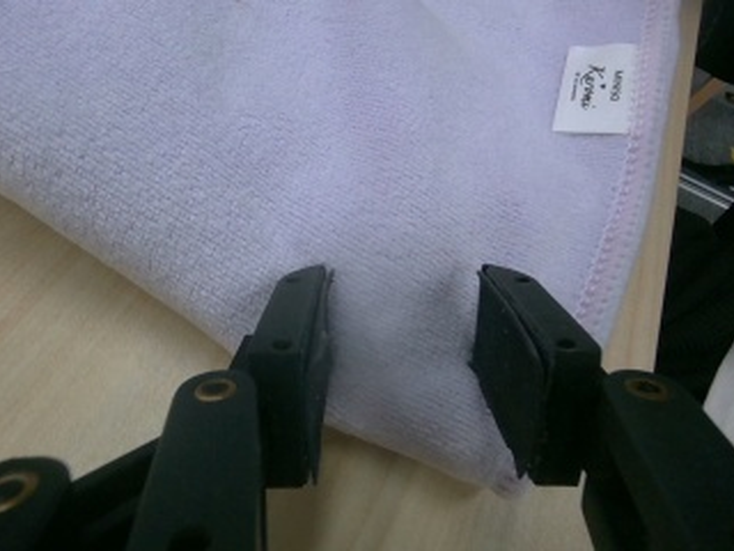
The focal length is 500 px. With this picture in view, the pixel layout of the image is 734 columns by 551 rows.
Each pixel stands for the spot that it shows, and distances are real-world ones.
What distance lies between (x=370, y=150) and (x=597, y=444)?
0.286 ft

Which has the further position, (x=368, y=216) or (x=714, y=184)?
(x=714, y=184)

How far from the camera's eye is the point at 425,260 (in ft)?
0.386

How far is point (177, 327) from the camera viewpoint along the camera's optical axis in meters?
0.124

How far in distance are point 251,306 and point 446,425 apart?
46 millimetres

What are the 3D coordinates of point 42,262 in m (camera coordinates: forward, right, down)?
(0.128, -0.086, -0.003)

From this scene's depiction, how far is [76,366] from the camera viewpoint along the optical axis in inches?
4.71

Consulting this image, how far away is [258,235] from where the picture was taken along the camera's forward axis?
0.348 feet

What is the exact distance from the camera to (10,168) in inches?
3.94

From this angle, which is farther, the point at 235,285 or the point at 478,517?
the point at 478,517

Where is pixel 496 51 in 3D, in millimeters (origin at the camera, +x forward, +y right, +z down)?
(176, 45, -79)

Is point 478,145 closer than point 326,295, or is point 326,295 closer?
point 326,295

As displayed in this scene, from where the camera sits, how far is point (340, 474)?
12.6 cm

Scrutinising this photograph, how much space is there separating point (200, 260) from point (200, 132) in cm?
3.0

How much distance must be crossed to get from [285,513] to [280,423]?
0.059m

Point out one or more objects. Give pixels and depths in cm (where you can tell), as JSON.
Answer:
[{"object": "label", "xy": [595, 90]}, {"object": "towel", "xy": [329, 138], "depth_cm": 12.6}]

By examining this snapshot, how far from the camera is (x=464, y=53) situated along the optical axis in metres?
0.168

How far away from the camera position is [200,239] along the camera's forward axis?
10.1 cm
